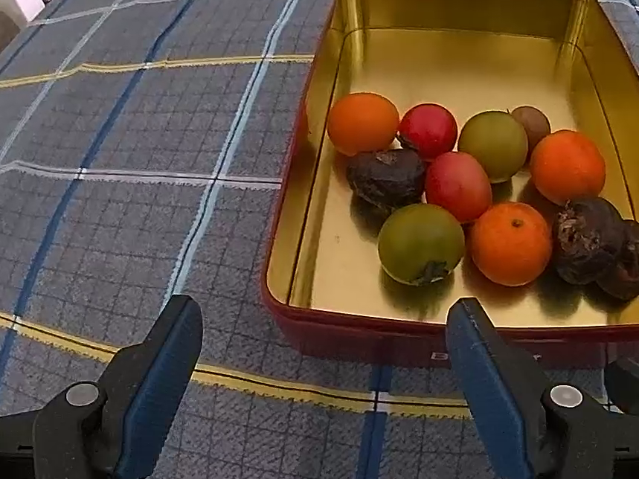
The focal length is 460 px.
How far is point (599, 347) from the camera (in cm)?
13.7
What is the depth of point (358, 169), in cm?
21.1
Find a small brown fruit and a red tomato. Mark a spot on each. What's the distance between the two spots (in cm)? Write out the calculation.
Small brown fruit: at (590, 232), depth ≈ 16.6 cm
Red tomato: at (458, 181), depth ≈ 19.6 cm
Offset in the image plane ≈ 5.5 cm
Depth offset = 19.6 - 16.6 = 3.0 cm
Distance = √(offset in the image plane² + depth offset²) = √(5.5² + 3.0²) = 6.3 cm
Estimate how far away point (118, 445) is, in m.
0.062
